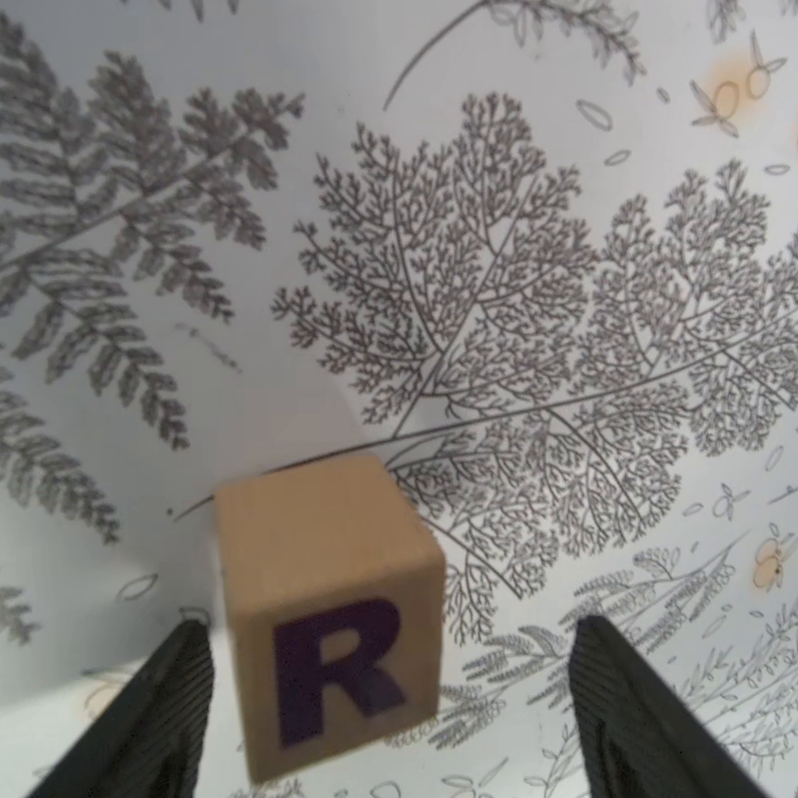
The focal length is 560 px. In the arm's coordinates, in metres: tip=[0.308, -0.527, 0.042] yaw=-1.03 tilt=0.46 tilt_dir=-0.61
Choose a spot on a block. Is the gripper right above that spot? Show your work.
Block: pixel (330, 547)
Spot straight below the gripper: (384, 641)
Gap right in the image ≈ -0.011 m
Gap up in the image ≈ 0.024 m
Image right, in the arm's axes = (cos(yaw), sin(yaw)) = (cos(-1.03), sin(-1.03)) = (0.515, -0.857)
Image up, in the arm's axes = (-sin(yaw), cos(yaw)) = (0.857, 0.515)
Move = gap right * image right + gap up * image up = -0.011 * (0.515, -0.857) + 0.024 * (0.857, 0.515) = (0.015, 0.022) m
Goal = tip + move = (0.308, -0.527) + (0.015, 0.022) = (0.323, -0.505) m
Length of the move = sqrt(0.015^2 + 0.022^2) = 0.027 m
Lined up (within 0.02 m)? 0.027 >= 0.02, so no
